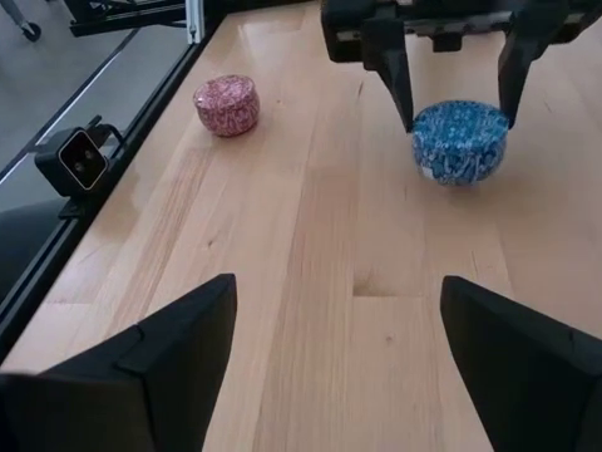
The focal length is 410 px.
Estimate the distance between the camera and pixel (138, 82).
A) 368.4 centimetres B) 254.0 centimetres C) 175.1 centimetres D) 534.3 centimetres
B
Which one is farther, camera-wise: pixel (129, 256) or pixel (290, 122)?
A) pixel (129, 256) B) pixel (290, 122)
B
From the camera's point of view, which is nearer: pixel (236, 403) or pixel (405, 117)?
A) pixel (236, 403) B) pixel (405, 117)
A
Give me the range from the camera to pixel (469, 273).
A) 12.4 centimetres B) 25.0 centimetres
B
Tell me the distance from the viewpoint to pixel (36, 63).
A) 213.2 centimetres B) 316.2 centimetres
B
